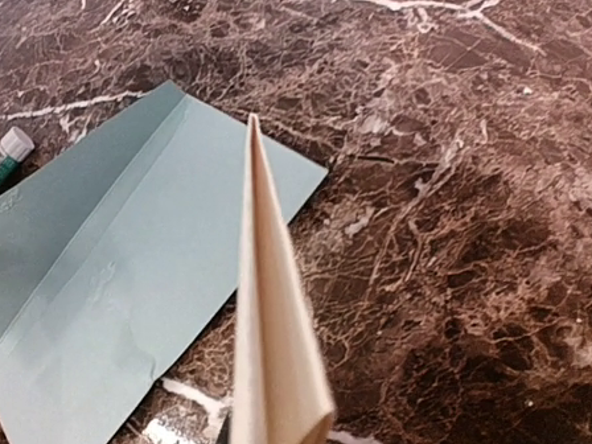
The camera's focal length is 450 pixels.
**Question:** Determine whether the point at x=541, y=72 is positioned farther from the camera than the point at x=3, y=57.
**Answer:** No.

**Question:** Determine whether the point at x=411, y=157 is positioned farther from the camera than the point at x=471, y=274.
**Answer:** Yes.

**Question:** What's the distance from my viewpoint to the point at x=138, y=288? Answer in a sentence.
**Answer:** That's 213 mm.

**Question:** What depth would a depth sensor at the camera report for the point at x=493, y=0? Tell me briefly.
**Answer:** Around 216 mm.

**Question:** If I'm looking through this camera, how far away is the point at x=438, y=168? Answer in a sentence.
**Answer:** I'd say 191 mm.

